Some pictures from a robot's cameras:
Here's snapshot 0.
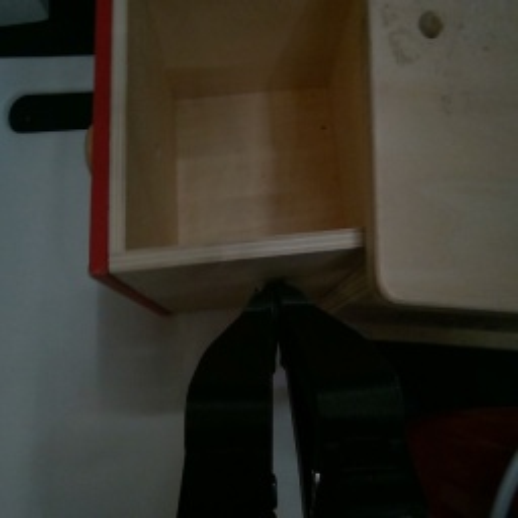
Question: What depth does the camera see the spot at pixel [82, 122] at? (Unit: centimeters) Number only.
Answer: 21.3

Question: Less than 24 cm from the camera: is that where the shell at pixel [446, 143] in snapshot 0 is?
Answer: yes

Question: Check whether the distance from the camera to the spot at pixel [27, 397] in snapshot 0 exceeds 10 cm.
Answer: yes

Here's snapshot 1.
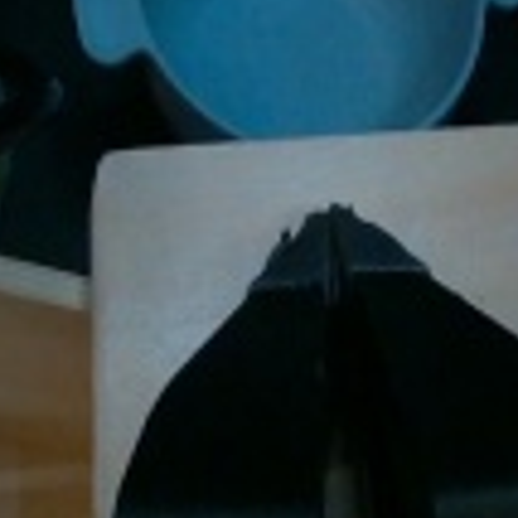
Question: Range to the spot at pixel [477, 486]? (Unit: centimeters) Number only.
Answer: 7.5

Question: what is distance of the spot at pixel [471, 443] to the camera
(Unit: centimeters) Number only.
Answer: 8.1

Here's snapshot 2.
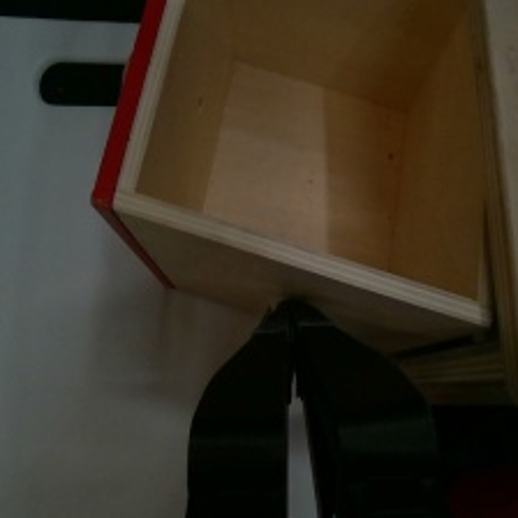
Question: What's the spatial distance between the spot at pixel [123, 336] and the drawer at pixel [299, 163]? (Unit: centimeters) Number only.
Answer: 11.8

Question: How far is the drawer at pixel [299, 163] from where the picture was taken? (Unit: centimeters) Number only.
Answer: 20.8

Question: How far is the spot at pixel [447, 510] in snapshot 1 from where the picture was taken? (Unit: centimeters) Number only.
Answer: 7.5

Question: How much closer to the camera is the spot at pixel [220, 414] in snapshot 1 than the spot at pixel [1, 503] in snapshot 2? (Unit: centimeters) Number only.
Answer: 8.0

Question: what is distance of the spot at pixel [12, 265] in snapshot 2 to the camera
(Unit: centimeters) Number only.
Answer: 19.5

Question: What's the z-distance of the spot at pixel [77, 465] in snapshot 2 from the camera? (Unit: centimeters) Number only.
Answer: 17.4

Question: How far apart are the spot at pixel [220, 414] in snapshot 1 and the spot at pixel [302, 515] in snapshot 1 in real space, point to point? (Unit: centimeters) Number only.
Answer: 1.8

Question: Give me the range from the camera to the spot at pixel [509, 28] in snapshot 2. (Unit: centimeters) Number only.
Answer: 11.4

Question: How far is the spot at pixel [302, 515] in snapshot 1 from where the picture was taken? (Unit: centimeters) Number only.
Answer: 7.4

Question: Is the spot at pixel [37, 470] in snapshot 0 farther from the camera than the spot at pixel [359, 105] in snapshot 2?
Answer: no

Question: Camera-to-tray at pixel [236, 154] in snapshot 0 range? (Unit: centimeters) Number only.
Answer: 20.6

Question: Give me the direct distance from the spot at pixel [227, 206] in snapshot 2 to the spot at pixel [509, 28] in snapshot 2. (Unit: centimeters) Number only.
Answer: 13.5

